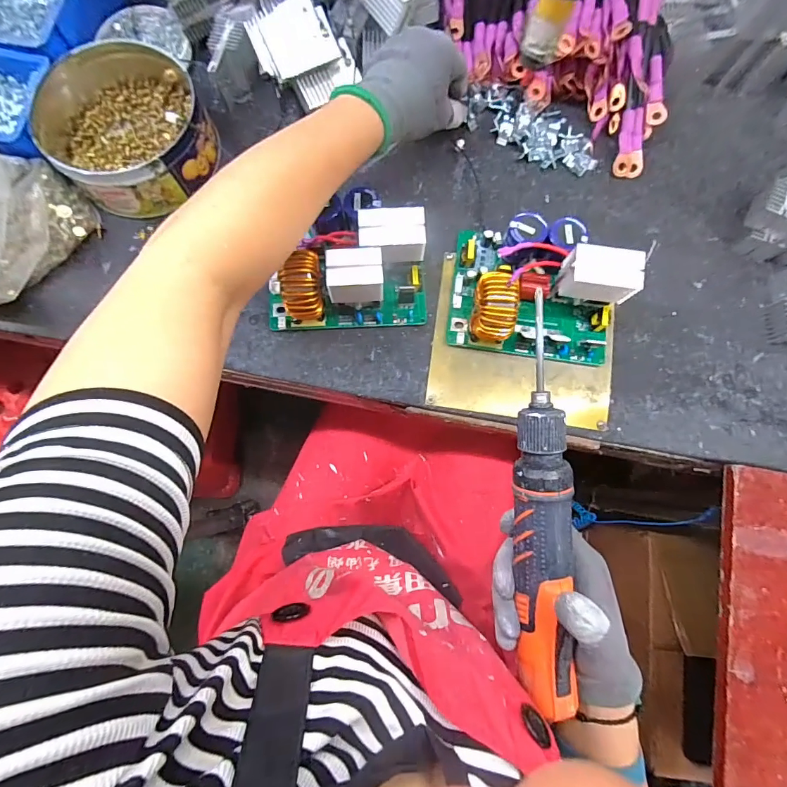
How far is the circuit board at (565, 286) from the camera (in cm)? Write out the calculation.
Opposite edges: (456, 257), (643, 286)
Actual span ≈ 17.1 cm
Span in the image = √((643 − 456)² + (286 − 257)²) = 189 px
Focal length ≈ 420 px
Depth = focal length × actual span ÷ span in the image = 420 × 17.1 ÷ 189 = 38.0 cm
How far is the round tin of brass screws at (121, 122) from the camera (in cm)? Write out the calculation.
Opposite edges: (61, 58), (195, 192)
Actual span ≈ 18.7 cm
Span in the image = √((195 − 61)² + (192 − 58)²) = 190 px
Depth = focal length × actual span ÷ span in the image = 420 × 18.7 ÷ 190 = 41.3 cm
